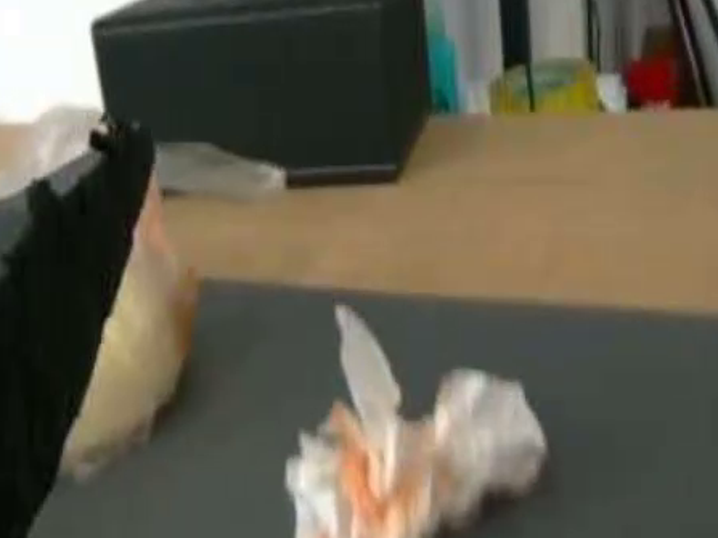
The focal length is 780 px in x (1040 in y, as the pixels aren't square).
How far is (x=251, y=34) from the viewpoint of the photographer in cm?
48.6

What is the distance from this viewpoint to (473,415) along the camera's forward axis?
25.1cm

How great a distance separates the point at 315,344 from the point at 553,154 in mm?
212

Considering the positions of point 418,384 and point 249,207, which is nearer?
point 418,384

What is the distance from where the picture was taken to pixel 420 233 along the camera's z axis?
1.403 feet

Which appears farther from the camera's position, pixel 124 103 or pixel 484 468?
pixel 124 103

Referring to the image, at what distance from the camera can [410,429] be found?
25.3 centimetres

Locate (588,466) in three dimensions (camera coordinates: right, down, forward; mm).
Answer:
(79, 50, 269)

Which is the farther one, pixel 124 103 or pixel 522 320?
pixel 124 103

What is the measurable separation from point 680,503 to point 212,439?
0.556ft

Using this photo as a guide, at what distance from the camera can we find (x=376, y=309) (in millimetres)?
370

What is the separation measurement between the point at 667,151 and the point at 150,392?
0.324 m

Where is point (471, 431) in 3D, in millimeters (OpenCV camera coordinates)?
(36, 38, 249)

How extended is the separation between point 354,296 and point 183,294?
8.3 centimetres

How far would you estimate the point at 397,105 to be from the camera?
1.654 feet

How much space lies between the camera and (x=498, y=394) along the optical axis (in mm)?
256

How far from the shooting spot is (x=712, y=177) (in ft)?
1.414

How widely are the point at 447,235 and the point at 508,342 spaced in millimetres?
97

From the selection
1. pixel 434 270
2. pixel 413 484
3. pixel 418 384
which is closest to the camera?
pixel 413 484

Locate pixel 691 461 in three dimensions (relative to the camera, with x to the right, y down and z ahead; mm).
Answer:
(112, 49, 263)

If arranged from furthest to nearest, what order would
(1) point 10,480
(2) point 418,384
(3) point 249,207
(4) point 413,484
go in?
1. (3) point 249,207
2. (2) point 418,384
3. (4) point 413,484
4. (1) point 10,480

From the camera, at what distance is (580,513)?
0.832ft

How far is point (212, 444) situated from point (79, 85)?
1.724ft
